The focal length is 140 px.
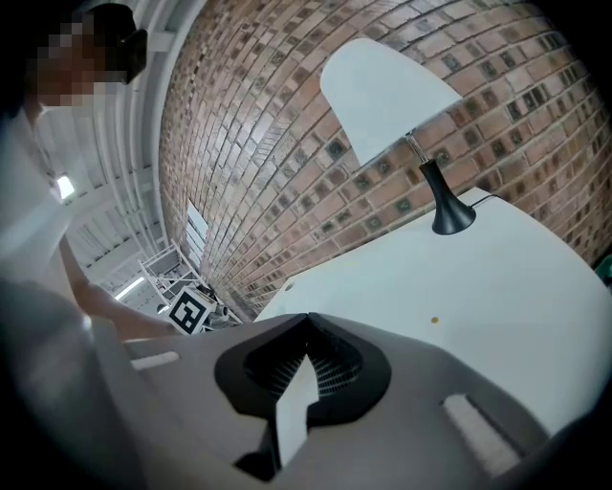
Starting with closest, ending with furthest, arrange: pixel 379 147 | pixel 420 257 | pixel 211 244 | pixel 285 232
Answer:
1. pixel 379 147
2. pixel 420 257
3. pixel 285 232
4. pixel 211 244

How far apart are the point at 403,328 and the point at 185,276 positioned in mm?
2504

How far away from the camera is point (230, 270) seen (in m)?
1.116

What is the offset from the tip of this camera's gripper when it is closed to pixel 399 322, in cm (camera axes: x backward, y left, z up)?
(-5.4, -13.1, -5.5)

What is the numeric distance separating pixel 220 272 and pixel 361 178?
1435 millimetres

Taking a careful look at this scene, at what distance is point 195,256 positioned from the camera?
1.490 m

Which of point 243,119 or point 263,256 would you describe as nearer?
point 243,119

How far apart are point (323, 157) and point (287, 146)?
13.1 cm

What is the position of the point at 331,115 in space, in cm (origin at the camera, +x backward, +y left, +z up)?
(-31.1, -6.5, 34.7)

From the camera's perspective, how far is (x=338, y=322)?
8.8 centimetres

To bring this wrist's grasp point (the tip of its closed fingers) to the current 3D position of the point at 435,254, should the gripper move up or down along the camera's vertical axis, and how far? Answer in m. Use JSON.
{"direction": "up", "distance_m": 0.034}

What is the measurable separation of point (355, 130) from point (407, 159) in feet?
0.653

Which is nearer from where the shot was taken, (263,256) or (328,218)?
(328,218)

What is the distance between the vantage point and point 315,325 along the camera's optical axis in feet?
0.295

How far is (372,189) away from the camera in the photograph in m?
0.368

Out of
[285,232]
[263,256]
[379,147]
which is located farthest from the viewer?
[263,256]

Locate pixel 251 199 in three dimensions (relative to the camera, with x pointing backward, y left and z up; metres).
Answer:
(-0.602, 0.251, 0.195)

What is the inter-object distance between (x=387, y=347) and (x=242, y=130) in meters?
0.686

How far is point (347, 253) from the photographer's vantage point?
494 mm

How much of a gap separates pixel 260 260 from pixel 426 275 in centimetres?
77.8

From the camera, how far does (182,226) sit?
1.272m

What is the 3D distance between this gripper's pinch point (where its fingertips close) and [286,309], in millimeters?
380

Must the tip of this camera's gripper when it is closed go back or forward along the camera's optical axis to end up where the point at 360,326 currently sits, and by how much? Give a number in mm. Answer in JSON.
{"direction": "back", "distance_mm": 26}

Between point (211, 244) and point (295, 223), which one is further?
point (211, 244)

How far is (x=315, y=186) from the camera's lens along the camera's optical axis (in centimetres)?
44.2

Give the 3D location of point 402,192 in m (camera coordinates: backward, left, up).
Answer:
(-0.334, -0.254, 0.136)

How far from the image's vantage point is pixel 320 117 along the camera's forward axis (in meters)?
0.324
